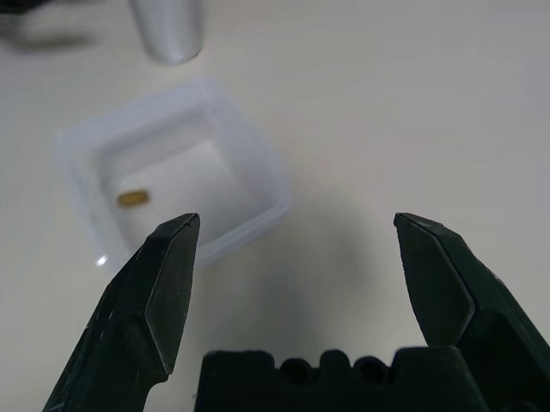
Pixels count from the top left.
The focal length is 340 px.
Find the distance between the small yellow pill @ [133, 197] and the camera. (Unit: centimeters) 22.8 centimeters
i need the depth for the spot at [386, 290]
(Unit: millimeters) 188 millimeters
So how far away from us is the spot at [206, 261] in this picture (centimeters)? 20.0 centimeters
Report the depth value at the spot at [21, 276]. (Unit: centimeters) 19.9 centimeters
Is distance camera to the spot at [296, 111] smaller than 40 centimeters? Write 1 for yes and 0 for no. 1
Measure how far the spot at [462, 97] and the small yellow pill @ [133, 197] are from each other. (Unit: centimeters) 27.6 centimeters
